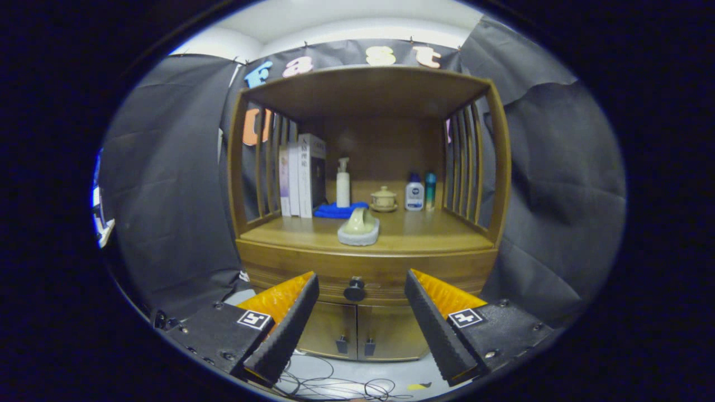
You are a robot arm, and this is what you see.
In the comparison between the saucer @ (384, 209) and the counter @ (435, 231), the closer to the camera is the counter.
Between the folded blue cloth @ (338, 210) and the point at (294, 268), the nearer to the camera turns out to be the point at (294, 268).
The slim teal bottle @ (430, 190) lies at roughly 59 centimeters from the camera.
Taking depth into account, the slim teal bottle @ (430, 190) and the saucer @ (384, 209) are 19 centimeters apart.
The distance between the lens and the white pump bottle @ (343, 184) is 59 centimeters.
